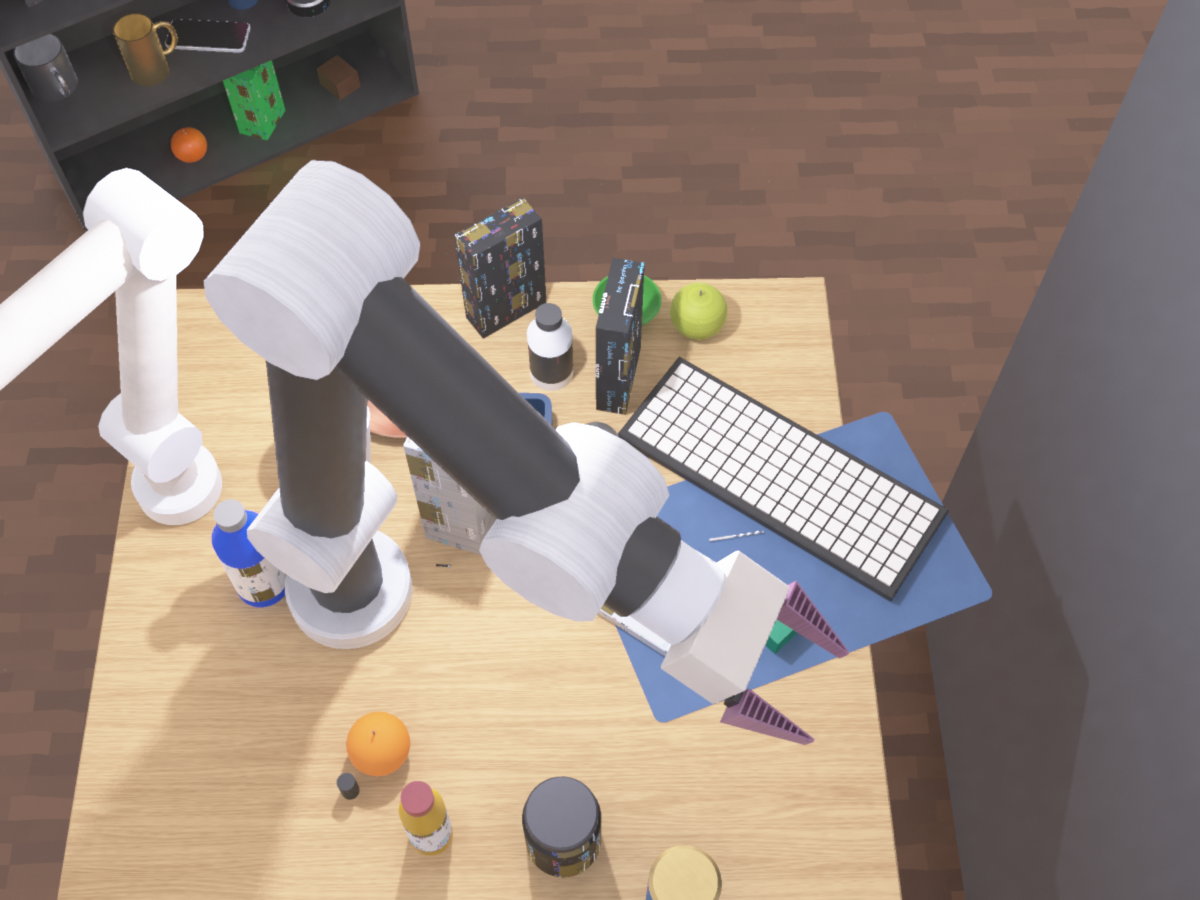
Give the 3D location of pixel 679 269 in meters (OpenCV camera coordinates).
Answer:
(0.157, -0.357, 2.814)

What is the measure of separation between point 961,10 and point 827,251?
2.484 ft

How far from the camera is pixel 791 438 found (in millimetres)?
1618

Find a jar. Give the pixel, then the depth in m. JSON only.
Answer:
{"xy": [562, 826], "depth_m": 1.315}

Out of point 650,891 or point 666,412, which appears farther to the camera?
point 666,412

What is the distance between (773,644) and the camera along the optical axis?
4.894 ft

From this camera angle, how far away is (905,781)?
2.306 m

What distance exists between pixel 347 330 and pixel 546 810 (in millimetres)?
575

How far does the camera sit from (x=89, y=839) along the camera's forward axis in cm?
141.2

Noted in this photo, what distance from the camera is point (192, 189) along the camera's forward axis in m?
2.901

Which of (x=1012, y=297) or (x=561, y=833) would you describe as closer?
(x=561, y=833)

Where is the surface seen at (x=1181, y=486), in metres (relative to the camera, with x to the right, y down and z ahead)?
(0.565, 0.035, 1.381)

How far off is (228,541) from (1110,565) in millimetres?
948

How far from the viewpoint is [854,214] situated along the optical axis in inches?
113.50

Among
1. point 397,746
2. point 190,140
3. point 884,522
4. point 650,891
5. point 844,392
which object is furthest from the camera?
point 190,140

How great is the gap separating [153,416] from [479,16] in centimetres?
196.0

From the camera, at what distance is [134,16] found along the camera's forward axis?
2.643m

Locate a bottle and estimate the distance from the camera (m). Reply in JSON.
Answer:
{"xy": [425, 818], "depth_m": 1.313}

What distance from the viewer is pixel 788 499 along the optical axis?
158.0 centimetres
